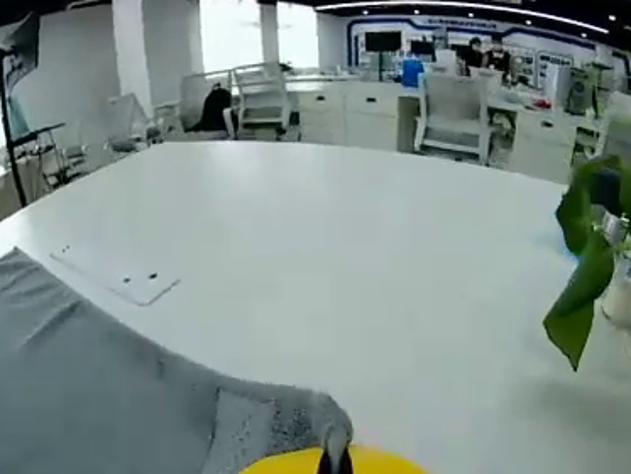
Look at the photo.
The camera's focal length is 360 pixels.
Question: Next, the distance between the towel @ (36, 418) and the flush plate @ (120, 280).
Answer: 20.1 centimetres

Question: Camera-wise, the towel @ (36, 418) or the table @ (408, 266), which is closer?
Answer: the towel

Question: Given the flush plate @ (120, 280) and point (582, 203), return the one closer to the camera.
Answer: point (582, 203)

Question: How far is point (241, 402) located from the table @ (408, 266)?
Answer: 22.2 centimetres

Question: Looking at this photo, would you say point (241, 402) is nearer to the camera than point (459, 144)? Reply YES or NO.
Answer: YES

Question: what depth is point (543, 253) at
Answer: 37.7 centimetres

Question: How far off is point (530, 290) from whoever took this picture?
Answer: 31.5 centimetres

